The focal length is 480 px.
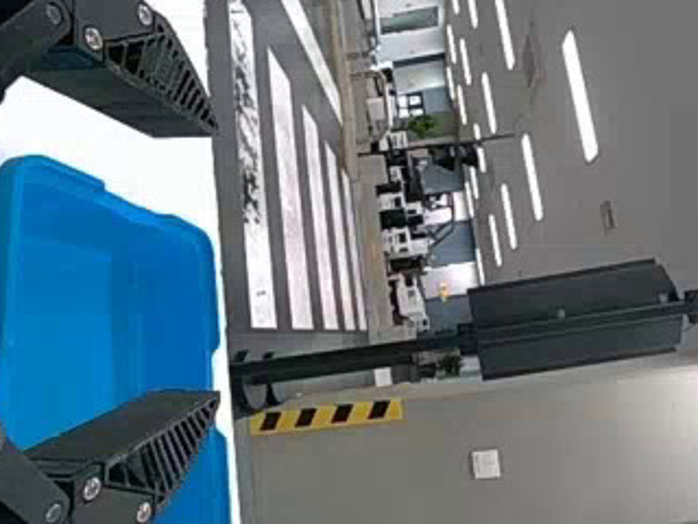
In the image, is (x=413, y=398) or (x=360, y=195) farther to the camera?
(x=360, y=195)

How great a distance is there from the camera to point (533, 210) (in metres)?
6.534

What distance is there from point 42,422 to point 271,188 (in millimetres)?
3131

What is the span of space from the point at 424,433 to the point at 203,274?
2.072 metres

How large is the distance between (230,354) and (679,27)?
3214 millimetres

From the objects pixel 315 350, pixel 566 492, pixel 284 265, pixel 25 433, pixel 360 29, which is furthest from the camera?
pixel 360 29

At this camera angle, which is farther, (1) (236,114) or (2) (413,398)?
(1) (236,114)

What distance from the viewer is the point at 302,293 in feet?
12.472

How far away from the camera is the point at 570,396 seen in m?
2.195

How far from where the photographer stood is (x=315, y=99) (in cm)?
526.8

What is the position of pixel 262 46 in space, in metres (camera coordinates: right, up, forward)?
(-0.648, 1.638, 3.650)

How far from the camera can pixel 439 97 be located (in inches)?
281.76

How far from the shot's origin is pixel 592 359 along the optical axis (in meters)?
1.654

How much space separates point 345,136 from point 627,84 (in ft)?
13.667

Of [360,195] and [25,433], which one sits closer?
[25,433]

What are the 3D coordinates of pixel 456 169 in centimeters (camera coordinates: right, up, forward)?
(170.3, 146.0, 732.5)

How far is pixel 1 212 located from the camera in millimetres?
281

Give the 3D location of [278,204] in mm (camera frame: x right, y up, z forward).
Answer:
(-509, 424, 3518)

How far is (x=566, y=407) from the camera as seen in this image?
2.195 m

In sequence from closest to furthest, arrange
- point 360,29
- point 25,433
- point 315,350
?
point 25,433 → point 315,350 → point 360,29

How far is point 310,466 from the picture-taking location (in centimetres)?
240.9

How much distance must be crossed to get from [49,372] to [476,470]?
2.242 m

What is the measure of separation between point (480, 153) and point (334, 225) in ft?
9.650
